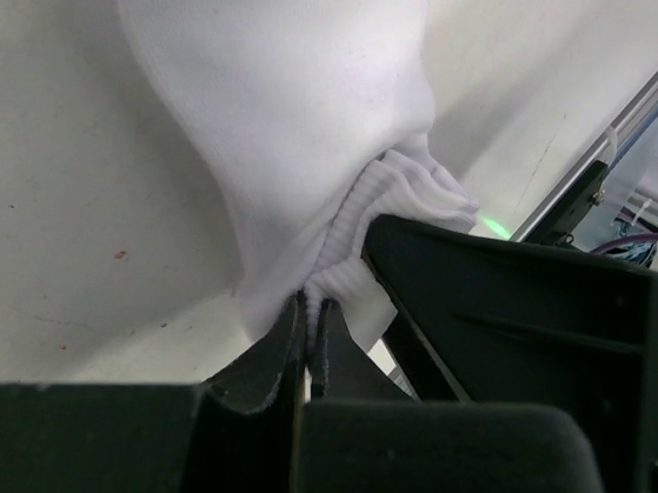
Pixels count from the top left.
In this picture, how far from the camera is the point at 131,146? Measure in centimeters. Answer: 9.5 cm
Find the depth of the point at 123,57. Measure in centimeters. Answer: 8.4 cm
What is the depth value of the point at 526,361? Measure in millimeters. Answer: 119 mm
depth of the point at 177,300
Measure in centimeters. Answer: 13.0 cm
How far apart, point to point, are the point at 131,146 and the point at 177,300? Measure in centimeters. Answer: 5.0 cm
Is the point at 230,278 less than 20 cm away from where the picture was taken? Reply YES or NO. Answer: YES
